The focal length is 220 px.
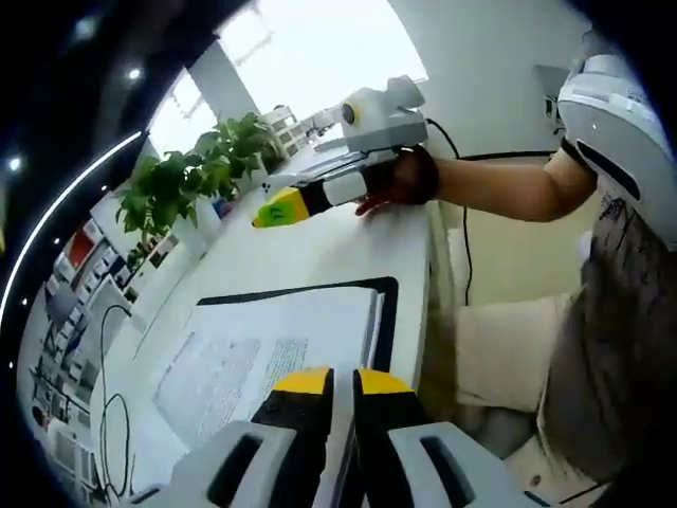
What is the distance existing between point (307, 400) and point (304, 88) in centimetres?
254.9

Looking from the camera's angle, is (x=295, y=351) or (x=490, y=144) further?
(x=490, y=144)

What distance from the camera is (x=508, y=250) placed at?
3.304ft

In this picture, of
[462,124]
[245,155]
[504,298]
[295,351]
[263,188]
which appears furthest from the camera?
[462,124]

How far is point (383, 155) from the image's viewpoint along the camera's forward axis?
176mm

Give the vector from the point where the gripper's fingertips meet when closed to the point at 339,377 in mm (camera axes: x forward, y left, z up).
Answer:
(12, 0, -22)

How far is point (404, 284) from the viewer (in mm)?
178

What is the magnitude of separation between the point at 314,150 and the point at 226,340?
748mm

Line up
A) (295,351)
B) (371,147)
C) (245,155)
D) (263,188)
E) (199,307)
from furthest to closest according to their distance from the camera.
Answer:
1. (245,155)
2. (263,188)
3. (199,307)
4. (371,147)
5. (295,351)

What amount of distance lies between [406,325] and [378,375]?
5.5 centimetres

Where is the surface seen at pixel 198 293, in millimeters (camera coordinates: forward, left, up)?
(348, 267, -48)

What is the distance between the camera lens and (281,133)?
89.7 centimetres

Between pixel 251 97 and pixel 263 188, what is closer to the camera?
pixel 263 188

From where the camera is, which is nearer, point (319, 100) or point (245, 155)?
point (245, 155)

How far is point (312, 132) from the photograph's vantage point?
4.477 ft

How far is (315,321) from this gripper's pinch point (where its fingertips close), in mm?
59

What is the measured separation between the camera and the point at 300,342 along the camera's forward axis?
171 millimetres

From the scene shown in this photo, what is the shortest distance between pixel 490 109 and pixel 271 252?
2342 mm

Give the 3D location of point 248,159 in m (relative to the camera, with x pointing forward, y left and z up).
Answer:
(0.728, 0.365, 0.414)

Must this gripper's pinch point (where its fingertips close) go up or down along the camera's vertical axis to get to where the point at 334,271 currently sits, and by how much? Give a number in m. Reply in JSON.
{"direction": "up", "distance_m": 0.047}

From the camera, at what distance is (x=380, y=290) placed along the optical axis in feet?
0.60

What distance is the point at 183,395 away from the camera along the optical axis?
0.17 metres

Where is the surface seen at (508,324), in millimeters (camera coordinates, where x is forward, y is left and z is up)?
(286, -270, -93)

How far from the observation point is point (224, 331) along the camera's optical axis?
22.5 cm

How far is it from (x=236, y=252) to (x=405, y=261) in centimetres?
32.7

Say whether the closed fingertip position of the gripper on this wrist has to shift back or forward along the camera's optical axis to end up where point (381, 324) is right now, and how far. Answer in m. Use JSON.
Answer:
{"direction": "forward", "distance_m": 0.035}

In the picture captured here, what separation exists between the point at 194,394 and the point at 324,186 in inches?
9.67
